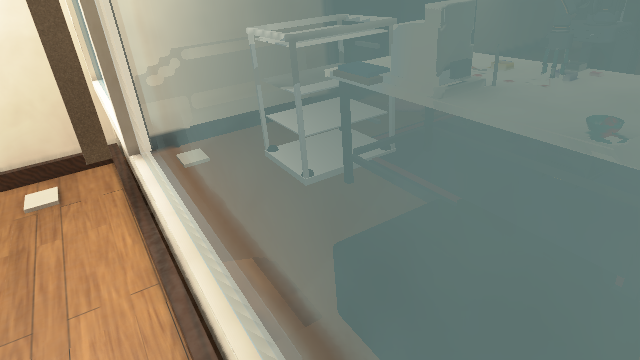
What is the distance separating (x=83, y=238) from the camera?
2.35m

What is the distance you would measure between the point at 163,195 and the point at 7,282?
1840 mm

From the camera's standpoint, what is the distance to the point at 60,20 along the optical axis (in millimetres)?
1808

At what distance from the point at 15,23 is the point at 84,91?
1.40 m

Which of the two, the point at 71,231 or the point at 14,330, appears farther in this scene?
the point at 71,231

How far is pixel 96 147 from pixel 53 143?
1414mm

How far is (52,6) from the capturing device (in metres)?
1.78

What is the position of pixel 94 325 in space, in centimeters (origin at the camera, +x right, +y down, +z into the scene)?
(-95.4, 61.5, 173.9)

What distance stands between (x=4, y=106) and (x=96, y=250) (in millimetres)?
1510

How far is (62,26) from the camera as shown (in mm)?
1819

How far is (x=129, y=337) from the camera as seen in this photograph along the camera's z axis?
5.460 feet

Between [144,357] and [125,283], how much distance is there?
0.51 meters

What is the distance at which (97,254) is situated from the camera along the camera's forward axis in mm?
2202

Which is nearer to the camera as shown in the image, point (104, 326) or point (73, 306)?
point (104, 326)

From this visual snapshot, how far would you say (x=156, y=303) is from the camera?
1829mm

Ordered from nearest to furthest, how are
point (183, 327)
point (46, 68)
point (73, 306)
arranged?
point (183, 327), point (73, 306), point (46, 68)

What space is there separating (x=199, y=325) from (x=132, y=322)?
41.6 cm

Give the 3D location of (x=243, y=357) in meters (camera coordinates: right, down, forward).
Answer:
(-0.082, 0.190, 0.440)

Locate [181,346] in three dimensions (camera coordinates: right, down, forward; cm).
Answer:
(-54.0, 64.9, 160.2)

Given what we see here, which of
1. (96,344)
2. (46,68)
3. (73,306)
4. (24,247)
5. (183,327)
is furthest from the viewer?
(46,68)

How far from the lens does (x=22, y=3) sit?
108.48 inches

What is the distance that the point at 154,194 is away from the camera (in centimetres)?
79.7

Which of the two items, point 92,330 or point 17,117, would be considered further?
point 17,117
